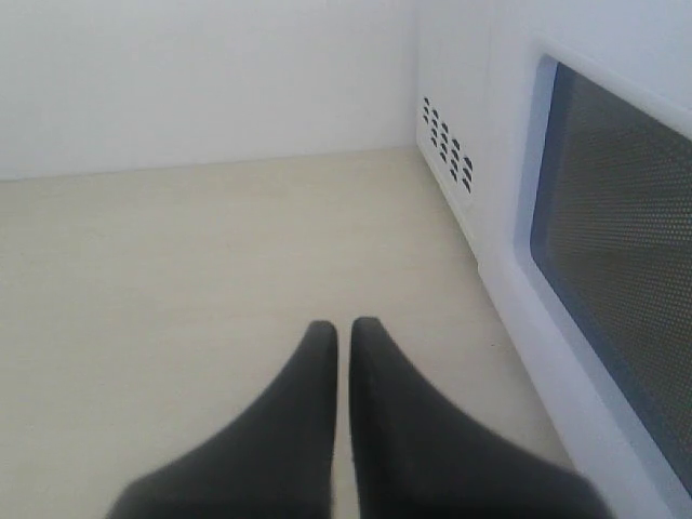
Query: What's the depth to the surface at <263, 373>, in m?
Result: 0.369 m from the camera.
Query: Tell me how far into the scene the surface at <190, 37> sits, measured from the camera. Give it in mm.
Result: Close to 564 mm.
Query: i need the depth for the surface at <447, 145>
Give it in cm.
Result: Close to 52.5 cm.
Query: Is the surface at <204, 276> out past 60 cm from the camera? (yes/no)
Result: no
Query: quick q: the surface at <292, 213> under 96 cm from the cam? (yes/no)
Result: yes
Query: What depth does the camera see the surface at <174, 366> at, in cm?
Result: 37.8 cm from the camera.
